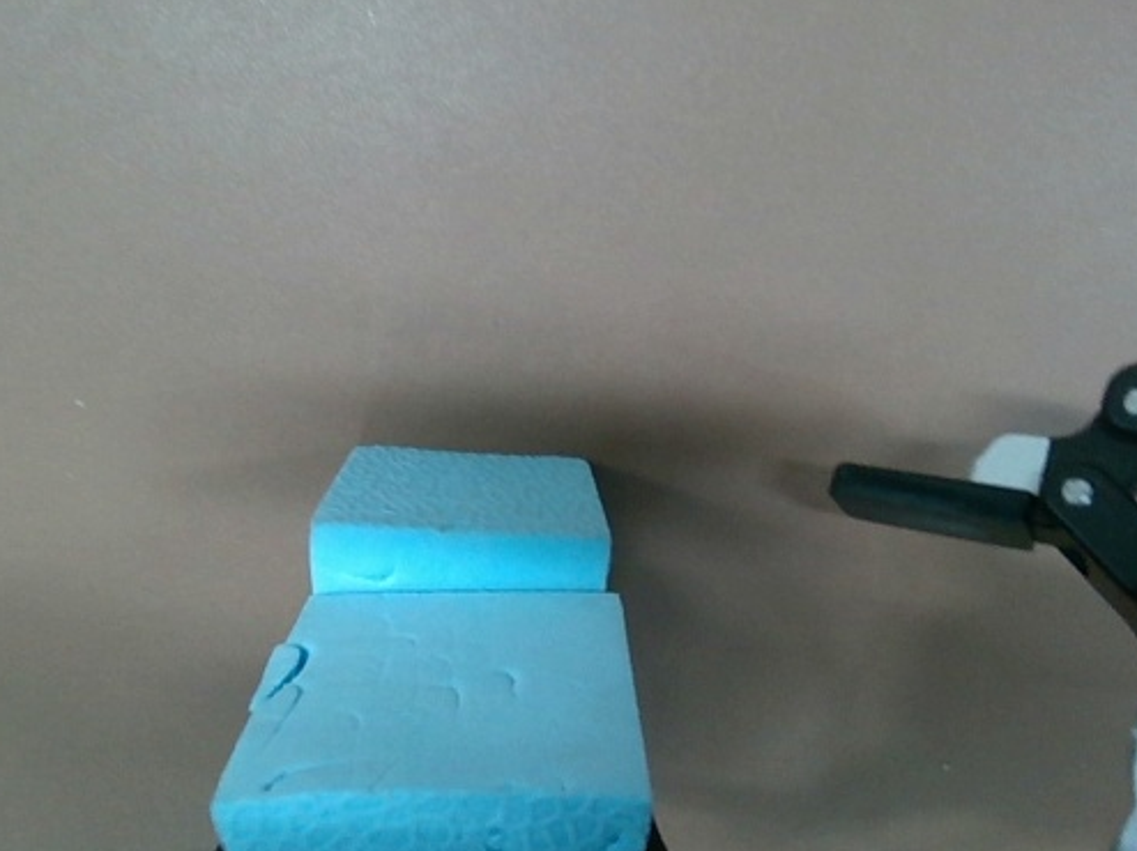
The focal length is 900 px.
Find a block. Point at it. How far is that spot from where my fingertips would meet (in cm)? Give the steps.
Where the fingertips would meet: at (455, 811), depth ≈ 16.4 cm
Block: at (408, 520), depth ≈ 16.8 cm
Ahead = object depth − fingertip depth = 16.8 − 16.4 = 0.4 cm
Right of the fingertips ≈ -0.9 cm
Down from the fingertips ≈ -5.4 cm
Distance = √(ahead² + right² + down²) = √(0.4² + (-0.9)² + (-5.4)²) = 5.5 cm
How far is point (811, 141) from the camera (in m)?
0.21
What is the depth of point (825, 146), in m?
0.21
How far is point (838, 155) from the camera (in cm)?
21.2
